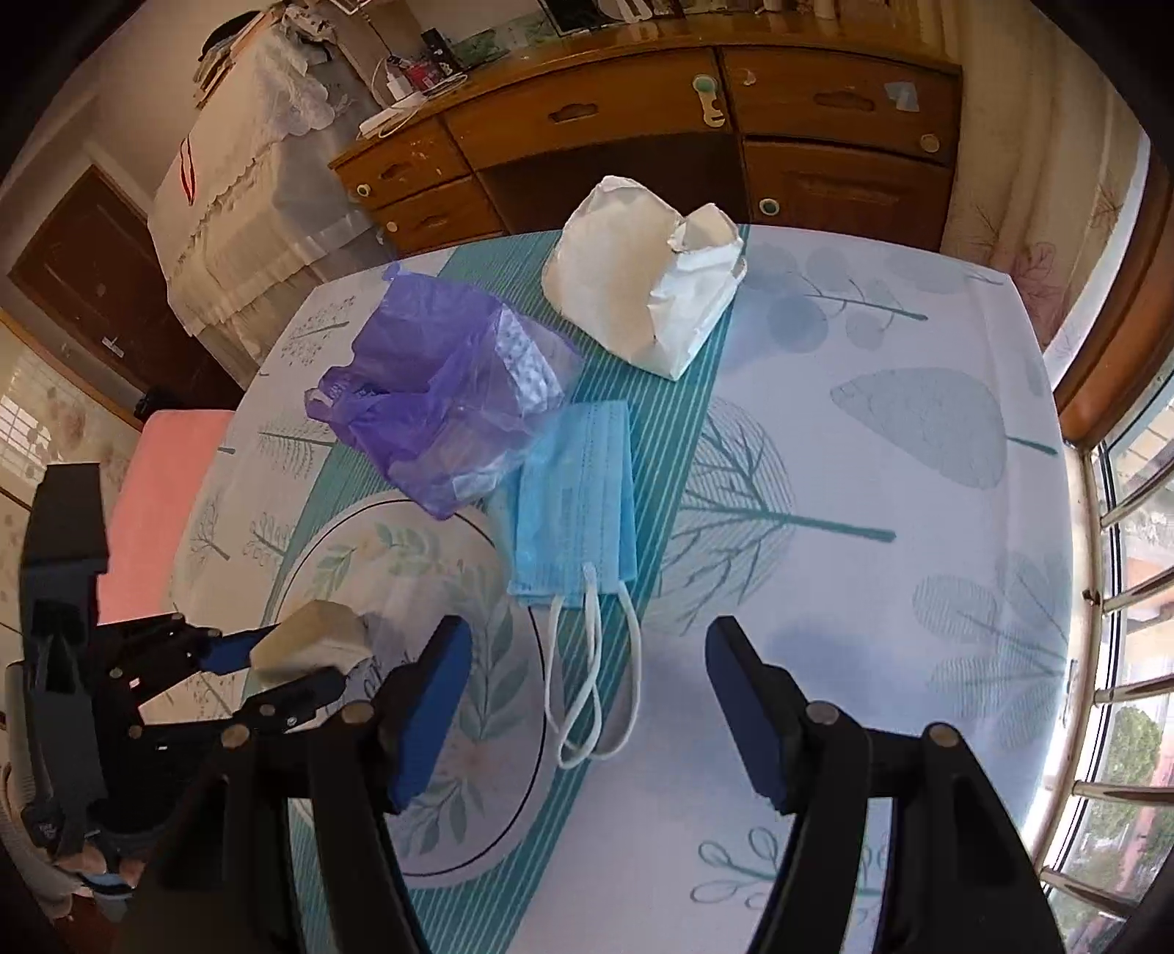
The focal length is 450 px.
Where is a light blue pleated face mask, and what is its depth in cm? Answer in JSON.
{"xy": [564, 518], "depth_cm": 16.6}
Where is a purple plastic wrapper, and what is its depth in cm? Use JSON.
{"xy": [450, 385], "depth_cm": 16.4}
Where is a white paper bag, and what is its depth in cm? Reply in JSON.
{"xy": [646, 279], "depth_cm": 16.2}
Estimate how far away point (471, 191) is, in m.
0.71
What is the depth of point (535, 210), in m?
0.73
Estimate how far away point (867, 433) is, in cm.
15.5
